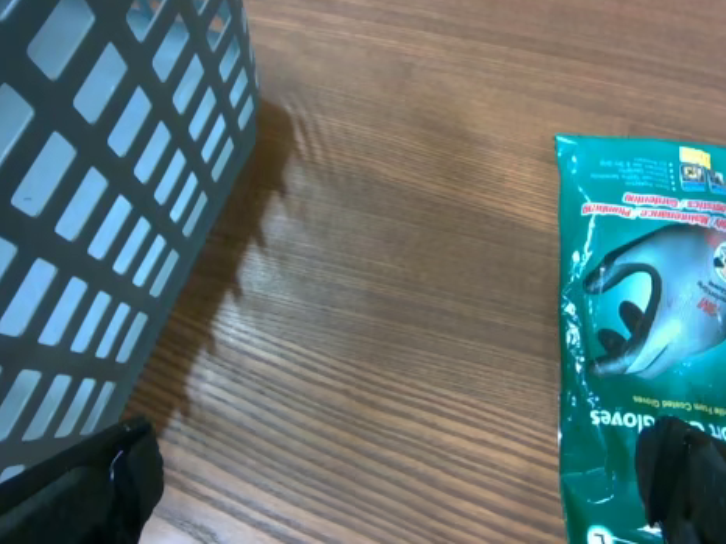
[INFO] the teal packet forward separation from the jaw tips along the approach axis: 18 centimetres
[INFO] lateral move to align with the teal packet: Right 15 centimetres
